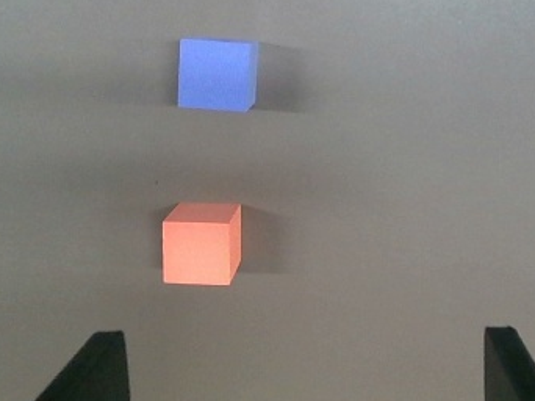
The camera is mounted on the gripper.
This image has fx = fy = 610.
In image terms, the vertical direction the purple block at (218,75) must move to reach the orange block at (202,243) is down.
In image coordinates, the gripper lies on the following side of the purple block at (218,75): right.
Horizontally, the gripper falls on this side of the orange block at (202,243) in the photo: right
